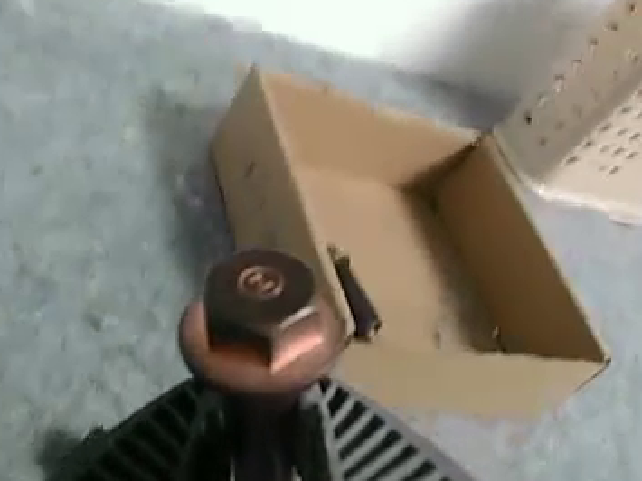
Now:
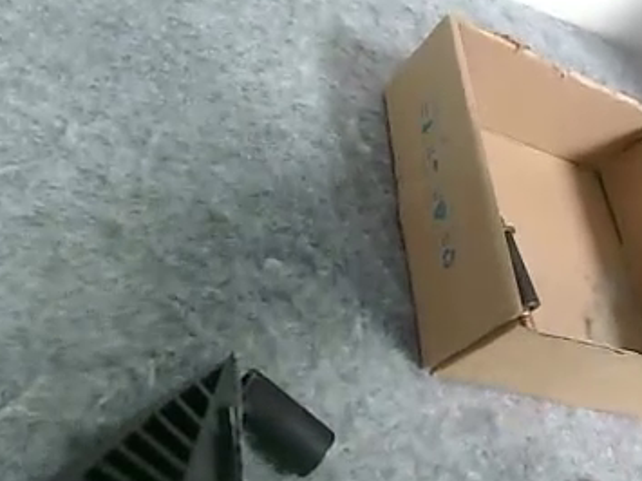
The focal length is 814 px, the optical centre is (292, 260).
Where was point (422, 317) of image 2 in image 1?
hidden
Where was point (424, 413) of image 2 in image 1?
hidden
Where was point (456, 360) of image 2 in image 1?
hidden
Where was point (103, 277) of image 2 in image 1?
out of view
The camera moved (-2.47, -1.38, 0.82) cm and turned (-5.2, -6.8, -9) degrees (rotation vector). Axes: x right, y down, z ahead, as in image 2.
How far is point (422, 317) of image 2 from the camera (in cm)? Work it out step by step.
Match in image 1: hidden, so can't triangulate
Estimated depth ≈ 32.4 cm
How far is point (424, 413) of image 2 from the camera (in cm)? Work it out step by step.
Match in image 1: hidden, so can't triangulate
Estimated depth ≈ 30.5 cm
